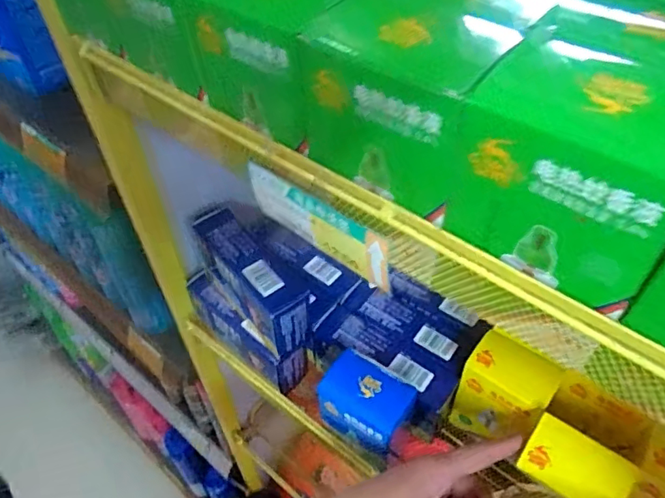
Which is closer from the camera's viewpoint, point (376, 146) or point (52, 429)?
point (376, 146)

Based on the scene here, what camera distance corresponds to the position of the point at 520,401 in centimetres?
41.0

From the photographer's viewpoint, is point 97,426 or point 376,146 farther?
point 97,426

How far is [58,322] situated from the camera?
1.34 meters

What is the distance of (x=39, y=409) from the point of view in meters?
1.65

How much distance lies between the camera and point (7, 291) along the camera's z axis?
1571 millimetres

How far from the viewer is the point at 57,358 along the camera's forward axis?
1629mm

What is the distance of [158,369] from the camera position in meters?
0.78

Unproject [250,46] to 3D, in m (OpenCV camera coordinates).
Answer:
(-0.033, -0.082, 0.205)

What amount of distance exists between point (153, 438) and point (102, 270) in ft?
2.68

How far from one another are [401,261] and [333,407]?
0.23 m

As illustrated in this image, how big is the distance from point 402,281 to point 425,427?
0.14 meters

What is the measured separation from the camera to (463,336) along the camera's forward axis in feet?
1.59

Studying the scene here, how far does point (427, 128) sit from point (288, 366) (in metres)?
0.36

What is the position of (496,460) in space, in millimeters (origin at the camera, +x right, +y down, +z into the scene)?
(118, 151, 382)

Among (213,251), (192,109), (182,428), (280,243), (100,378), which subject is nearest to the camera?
(192,109)

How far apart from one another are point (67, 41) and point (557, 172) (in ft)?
0.99

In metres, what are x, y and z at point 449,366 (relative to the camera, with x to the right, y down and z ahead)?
(0.103, 0.103, 0.465)

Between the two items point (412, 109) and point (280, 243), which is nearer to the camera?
point (412, 109)

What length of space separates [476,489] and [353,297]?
0.20m

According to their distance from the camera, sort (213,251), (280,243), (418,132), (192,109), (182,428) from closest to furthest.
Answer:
(418,132)
(192,109)
(213,251)
(280,243)
(182,428)

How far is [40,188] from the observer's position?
2.442ft

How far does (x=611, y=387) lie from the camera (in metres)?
0.20
